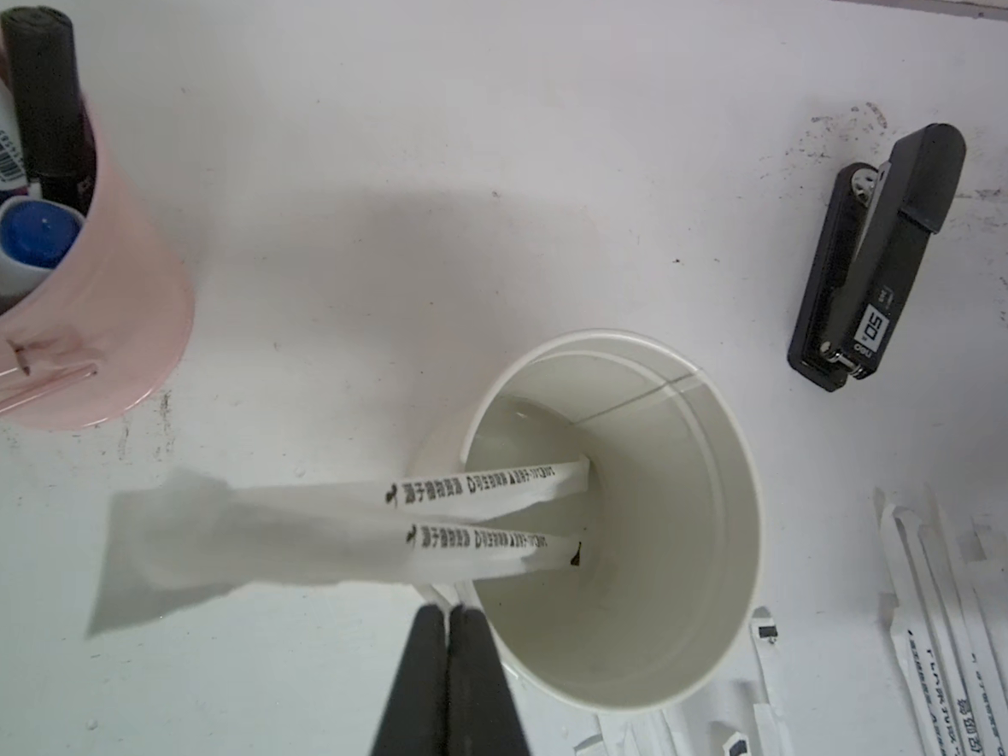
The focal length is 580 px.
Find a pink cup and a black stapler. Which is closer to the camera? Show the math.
Pink cup: pixel (60, 366), depth: about 16.6 cm
Black stapler: pixel (886, 209), depth: about 31.9 cm
Compare the depths: 16.6 < 31.9
Answer: pink cup
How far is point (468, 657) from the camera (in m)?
0.080
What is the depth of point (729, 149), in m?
0.362
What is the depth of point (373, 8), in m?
0.332
